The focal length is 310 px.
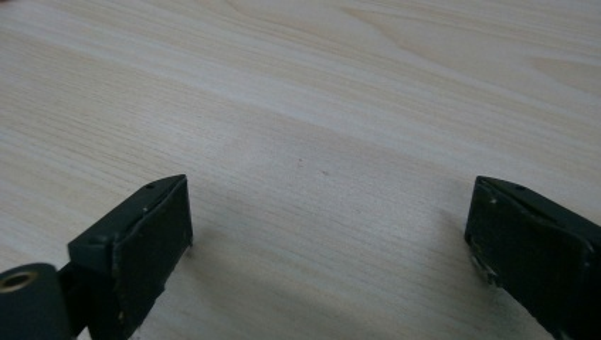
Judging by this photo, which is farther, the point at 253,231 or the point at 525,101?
the point at 525,101

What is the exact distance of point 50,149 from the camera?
0.398 feet

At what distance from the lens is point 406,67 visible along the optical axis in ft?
0.45

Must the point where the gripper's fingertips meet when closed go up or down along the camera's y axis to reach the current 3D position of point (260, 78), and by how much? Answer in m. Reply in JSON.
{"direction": "up", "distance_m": 0.047}

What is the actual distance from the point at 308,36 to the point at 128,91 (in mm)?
85

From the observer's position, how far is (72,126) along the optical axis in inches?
4.96

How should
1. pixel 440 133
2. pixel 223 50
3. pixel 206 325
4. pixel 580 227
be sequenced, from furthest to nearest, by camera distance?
pixel 223 50 > pixel 440 133 > pixel 206 325 > pixel 580 227

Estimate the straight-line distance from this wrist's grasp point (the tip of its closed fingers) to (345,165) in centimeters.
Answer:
1.2

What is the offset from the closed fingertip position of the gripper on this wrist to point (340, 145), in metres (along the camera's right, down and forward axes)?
(0.007, -0.016, 0.008)

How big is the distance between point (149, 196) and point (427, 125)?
0.338 feet

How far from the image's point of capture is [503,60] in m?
0.14

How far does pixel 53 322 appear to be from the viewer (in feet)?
0.16

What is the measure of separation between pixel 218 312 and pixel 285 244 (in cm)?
2.9

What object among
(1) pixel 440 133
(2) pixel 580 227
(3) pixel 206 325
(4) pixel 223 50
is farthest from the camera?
(4) pixel 223 50

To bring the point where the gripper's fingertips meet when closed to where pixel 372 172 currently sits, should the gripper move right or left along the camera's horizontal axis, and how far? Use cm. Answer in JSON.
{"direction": "right", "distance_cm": 1.8}

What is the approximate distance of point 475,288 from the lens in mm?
96

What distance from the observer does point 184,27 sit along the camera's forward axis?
0.15 metres

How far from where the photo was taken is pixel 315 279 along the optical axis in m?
0.10

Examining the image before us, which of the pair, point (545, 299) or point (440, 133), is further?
point (440, 133)

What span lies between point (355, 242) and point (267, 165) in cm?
4.3

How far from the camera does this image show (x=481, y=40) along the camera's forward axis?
0.14 meters

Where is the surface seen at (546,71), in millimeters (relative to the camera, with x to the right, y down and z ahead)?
(108, -43, 134)

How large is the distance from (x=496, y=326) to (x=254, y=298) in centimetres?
7.4

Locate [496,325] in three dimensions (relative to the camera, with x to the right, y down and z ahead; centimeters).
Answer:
(5.9, 4.7, 9.2)

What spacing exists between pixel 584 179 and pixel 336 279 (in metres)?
0.10

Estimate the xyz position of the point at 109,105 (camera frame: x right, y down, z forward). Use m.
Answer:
(-0.081, -0.027, 0.130)
